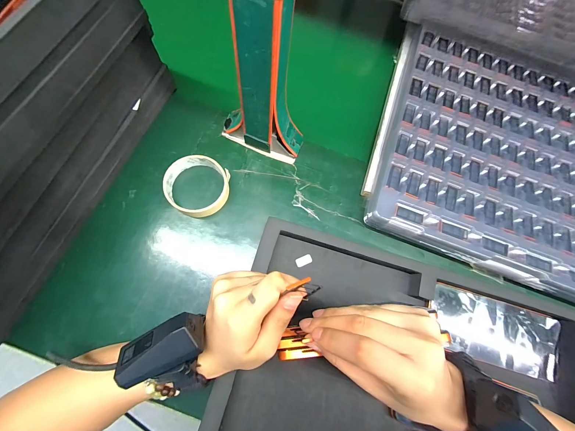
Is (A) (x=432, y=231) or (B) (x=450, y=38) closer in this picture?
(A) (x=432, y=231)

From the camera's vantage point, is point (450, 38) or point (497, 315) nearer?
point (497, 315)

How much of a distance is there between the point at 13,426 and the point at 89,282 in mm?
137

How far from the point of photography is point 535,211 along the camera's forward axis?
34.3cm

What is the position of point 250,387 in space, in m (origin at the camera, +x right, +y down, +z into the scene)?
(-0.041, 0.192, 0.275)

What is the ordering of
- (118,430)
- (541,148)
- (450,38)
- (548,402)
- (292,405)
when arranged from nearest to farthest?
(292,405) < (548,402) < (118,430) < (541,148) < (450,38)

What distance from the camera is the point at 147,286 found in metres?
0.314

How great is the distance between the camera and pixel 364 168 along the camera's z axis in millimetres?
387

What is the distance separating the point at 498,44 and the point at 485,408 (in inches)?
21.98

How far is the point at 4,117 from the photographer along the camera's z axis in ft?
0.650

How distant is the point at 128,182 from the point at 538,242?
1.846 feet

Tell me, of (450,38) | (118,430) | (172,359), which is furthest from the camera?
(450,38)

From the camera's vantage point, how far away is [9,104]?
0.198 meters

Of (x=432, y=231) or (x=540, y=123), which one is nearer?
(x=432, y=231)

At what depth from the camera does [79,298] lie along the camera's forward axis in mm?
303

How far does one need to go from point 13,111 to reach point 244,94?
7.89 inches

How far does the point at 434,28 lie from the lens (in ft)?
1.398

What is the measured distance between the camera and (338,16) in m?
0.987

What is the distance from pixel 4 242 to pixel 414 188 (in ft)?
1.520

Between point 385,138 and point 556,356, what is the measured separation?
0.355m

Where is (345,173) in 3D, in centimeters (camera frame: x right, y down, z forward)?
(9.0, -6.6, 38.2)

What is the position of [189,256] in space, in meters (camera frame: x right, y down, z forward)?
(-0.129, 0.054, 0.326)

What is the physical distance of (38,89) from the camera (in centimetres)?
21.1
